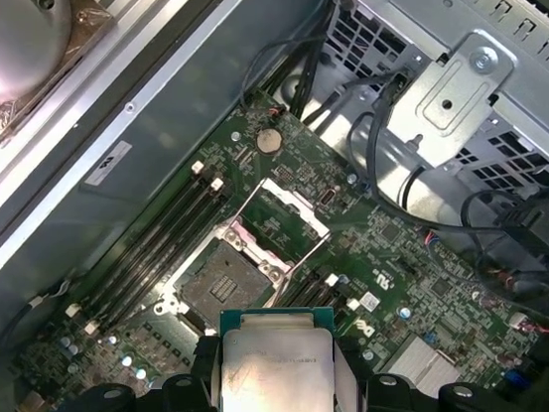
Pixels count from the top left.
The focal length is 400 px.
Work out how far the cpu cover @ column 284, row 213 is from the camera's viewpoint. Measure in cm.
=> approx. 32.0 cm
Compare the depth of the spot at column 475, row 188 and the spot at column 328, row 344. Which is farther?
=> the spot at column 475, row 188
Relative to the camera, is the spot at column 47, row 208 farther off than the spot at column 39, row 306? Answer yes or no.
=> no
Depth reading at the spot at column 67, row 312? Measure in cm.
=> approx. 29.3 cm
how about the spot at column 25, row 27, is it farther than 20 cm from the camera
Answer yes or no.
=> yes
Camera distance of the spot at column 54, row 408? Measure in cm.
=> approx. 30.0 cm
